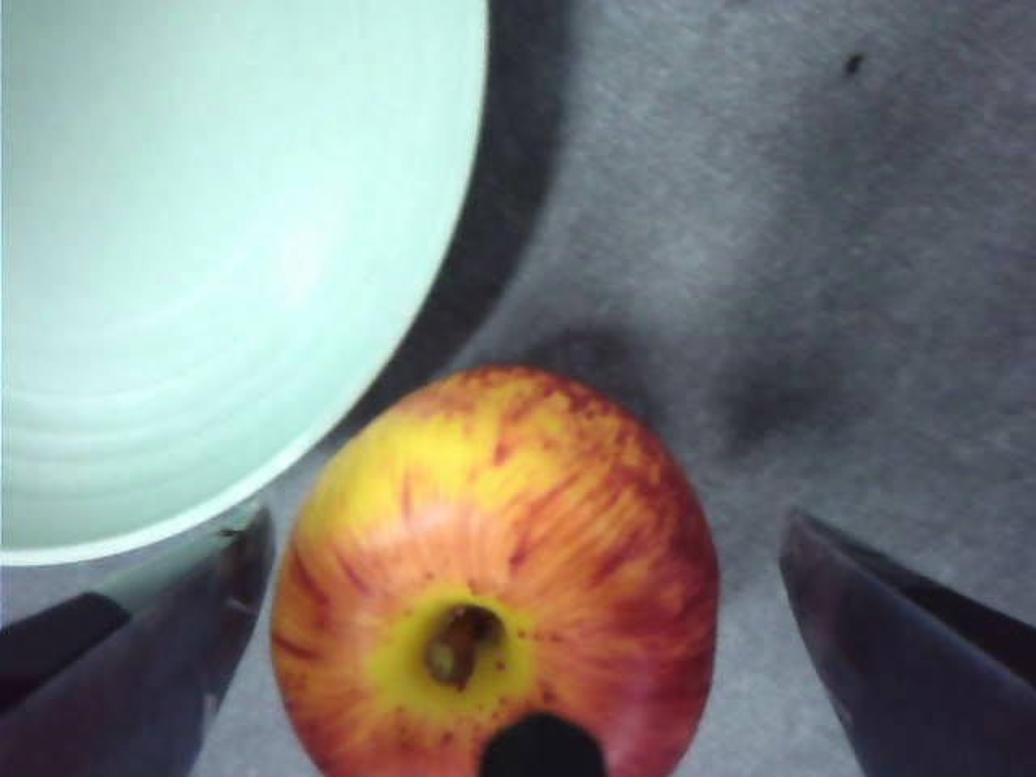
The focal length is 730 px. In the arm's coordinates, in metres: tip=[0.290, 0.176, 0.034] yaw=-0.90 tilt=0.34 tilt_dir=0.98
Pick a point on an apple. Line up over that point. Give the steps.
Apple: pixel (494, 565)
Spot straight below the gripper: (530, 527)
Offset right in the picture ≈ -0.001 m
Offset up in the picture ≈ 0.005 m (measured in the arm's xy plane; from this camera angle, the point appears below the landing spot)
Picture right, in the arm's axes = (cos(yaw), sin(yaw)) = (cos(-0.90), sin(-0.90)) = (0.622, -0.783)
Picture up, in the arm's axes = (-sin(yaw), cos(yaw)) = (0.783, 0.622)
Move = offset right × picture right + offset up × picture up = -0.001 × (0.622, -0.783) + 0.005 × (0.783, 0.622) = (0.003, 0.004) m
Target = tip + move = (0.290, 0.176) + (0.003, 0.004) = (0.293, 0.180) m
Length of the move = √(0.003² + 0.004²) = 0.005 m
Lined up to begin with (within 0.02 m)? 0.005 < 0.02, so yes
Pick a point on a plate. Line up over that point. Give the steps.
Plate: pixel (193, 245)
Spot straight below the gripper: (530, 527)
Offset right in the picture ≈ -0.078 m
Offset up in the picture ≈ 0.054 m
Picture right, in the arm's axes = (cos(yaw), sin(yaw)) = (cos(-0.90), sin(-0.90)) = (0.622, -0.783)
Picture up, in the arm's axes = (-sin(yaw), cos(yaw)) = (0.783, 0.622)
Move = offset right × picture right + offset up × picture up = -0.078 × (0.622, -0.783) + 0.054 × (0.783, 0.622) = (-0.006, 0.095) m
Target = tip + move = (0.290, 0.176) + (-0.006, 0.095) = (0.284, 0.271) m
Length of the move = √((-0.006)² + 0.095²) = 0.095 m
Lined up to begin with (within 0.02 m)? 0.095 ≥ 0.02, so no
